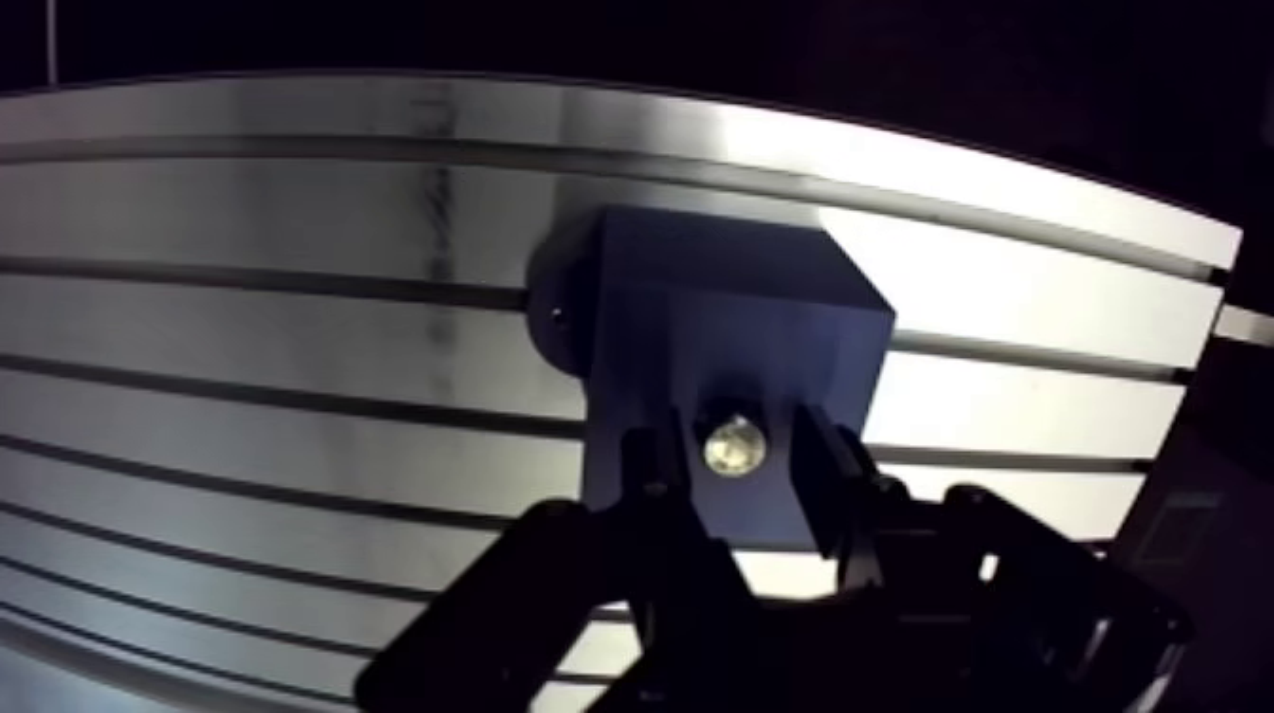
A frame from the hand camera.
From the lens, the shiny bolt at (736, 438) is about 0.178 m away.
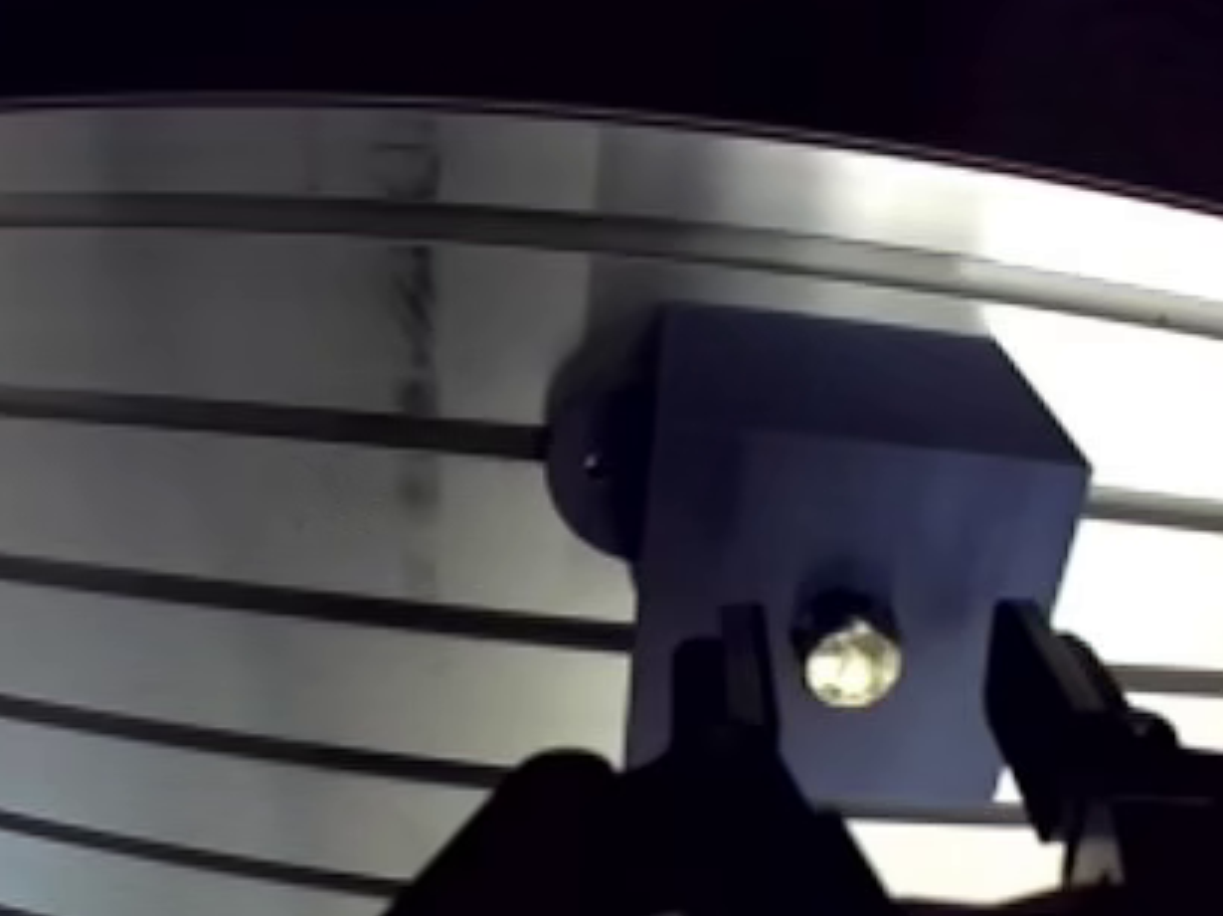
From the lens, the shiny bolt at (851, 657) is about 0.189 m away.
